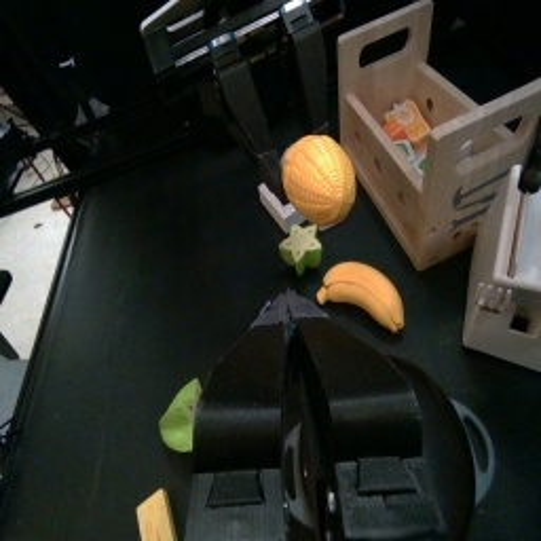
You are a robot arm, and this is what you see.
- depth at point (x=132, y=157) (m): 0.612
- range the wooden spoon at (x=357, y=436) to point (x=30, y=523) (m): Wooden spoon not visible.
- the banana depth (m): 0.339
